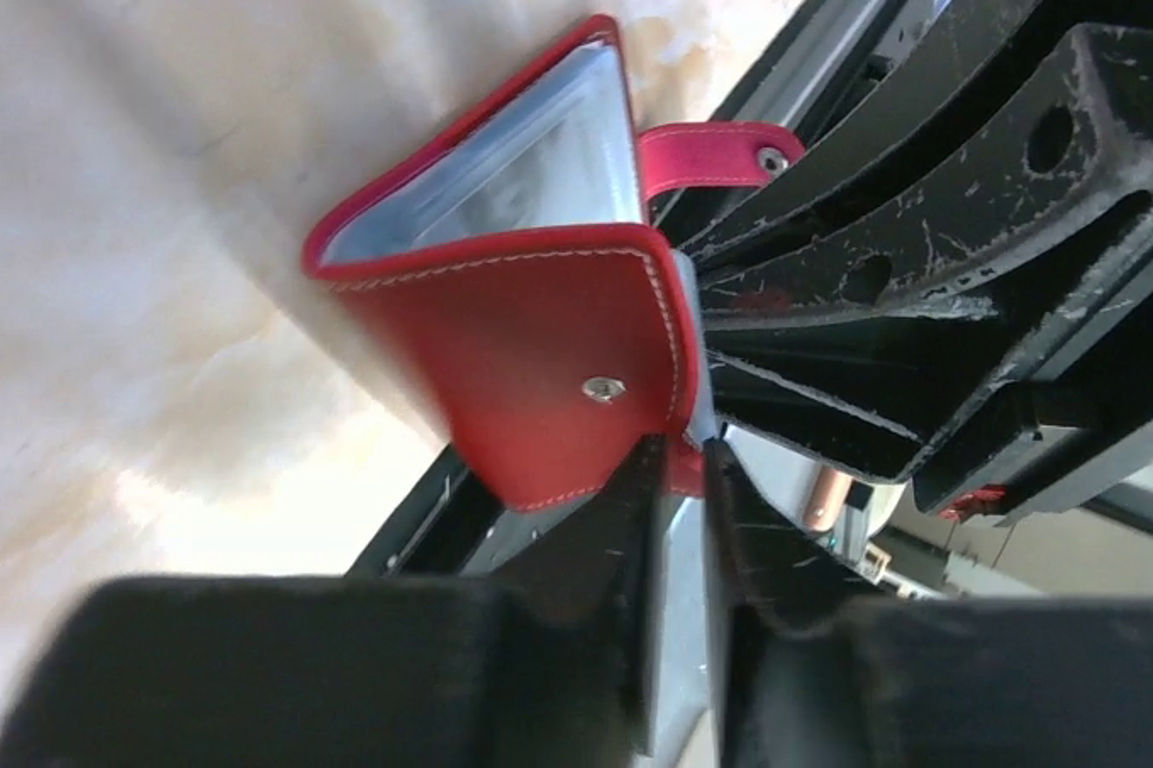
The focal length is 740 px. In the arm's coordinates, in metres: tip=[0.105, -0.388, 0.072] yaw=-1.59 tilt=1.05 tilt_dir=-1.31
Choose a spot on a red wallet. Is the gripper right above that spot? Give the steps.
Red wallet: at (529, 319)
Going straight down, the gripper lands at: (678, 456)
Gap right in the image: about -0.019 m
Gap up in the image: about 0.038 m
Image right, in the arm's axes = (cos(yaw), sin(yaw)) = (cos(-1.59), sin(-1.59)) = (-0.019, -1.000)
Image up, in the arm's axes = (-sin(yaw), cos(yaw)) = (1.000, -0.019)
Move = gap right * image right + gap up * image up = -0.019 * (-0.019, -1.000) + 0.038 * (1.000, -0.019) = (0.038, 0.018) m
Target = tip + move = (0.105, -0.388) + (0.038, 0.018) = (0.143, -0.370) m
Distance to move = sqrt(0.038^2 + 0.018^2) = 0.042 m
Lined up (within 0.02 m)? 0.042 >= 0.02, so no
